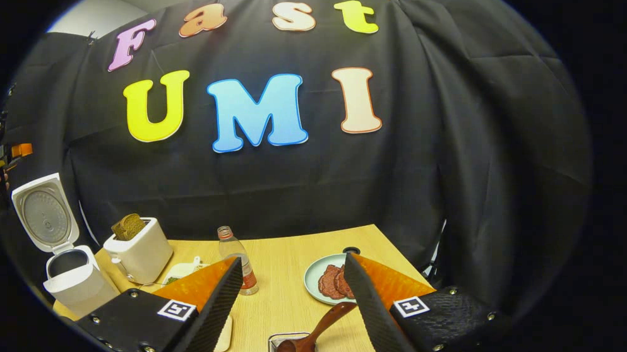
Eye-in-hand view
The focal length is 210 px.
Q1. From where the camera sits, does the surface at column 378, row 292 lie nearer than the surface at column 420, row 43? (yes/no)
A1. yes

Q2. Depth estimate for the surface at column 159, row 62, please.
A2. about 54.9 cm

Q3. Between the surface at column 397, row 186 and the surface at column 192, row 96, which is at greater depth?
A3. the surface at column 397, row 186

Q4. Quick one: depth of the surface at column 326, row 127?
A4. about 73.6 cm

